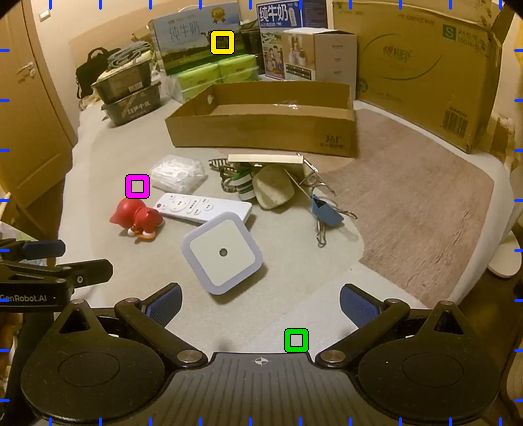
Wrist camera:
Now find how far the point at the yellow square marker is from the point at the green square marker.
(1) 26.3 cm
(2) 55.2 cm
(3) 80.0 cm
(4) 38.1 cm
3
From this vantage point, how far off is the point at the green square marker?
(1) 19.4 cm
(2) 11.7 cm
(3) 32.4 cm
1
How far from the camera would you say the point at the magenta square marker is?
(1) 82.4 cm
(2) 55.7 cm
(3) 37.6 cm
3
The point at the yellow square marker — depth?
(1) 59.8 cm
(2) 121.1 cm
1
